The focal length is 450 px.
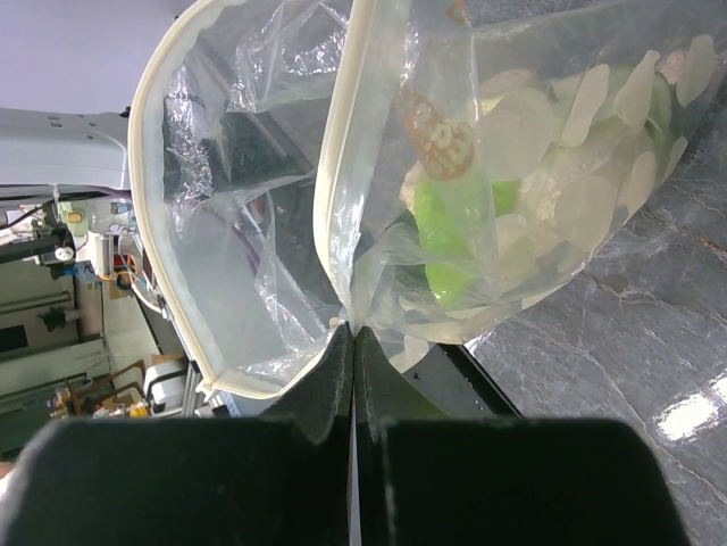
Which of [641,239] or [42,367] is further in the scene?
[42,367]

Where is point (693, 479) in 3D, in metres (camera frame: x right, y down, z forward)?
(0.185, 0.114, 0.244)

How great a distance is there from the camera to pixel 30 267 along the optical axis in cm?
498.2

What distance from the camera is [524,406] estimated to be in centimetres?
32.1

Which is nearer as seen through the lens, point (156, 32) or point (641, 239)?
point (641, 239)

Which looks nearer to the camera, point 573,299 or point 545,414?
point 573,299

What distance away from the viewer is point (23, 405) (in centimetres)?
449.0

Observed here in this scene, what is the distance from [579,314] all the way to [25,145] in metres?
0.45

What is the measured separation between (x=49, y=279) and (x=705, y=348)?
6194 millimetres

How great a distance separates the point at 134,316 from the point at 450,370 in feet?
15.60

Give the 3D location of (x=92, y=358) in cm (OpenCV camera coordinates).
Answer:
(-302.7, 95.4, 496.3)

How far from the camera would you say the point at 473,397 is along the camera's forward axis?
0.36 metres

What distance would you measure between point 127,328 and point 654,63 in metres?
5.31

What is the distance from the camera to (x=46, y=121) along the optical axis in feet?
1.27

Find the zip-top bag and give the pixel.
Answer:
(545, 159)

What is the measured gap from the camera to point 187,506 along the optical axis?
30mm

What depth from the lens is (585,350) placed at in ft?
0.91

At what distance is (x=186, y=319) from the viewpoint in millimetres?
201

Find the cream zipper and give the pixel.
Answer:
[329,171]
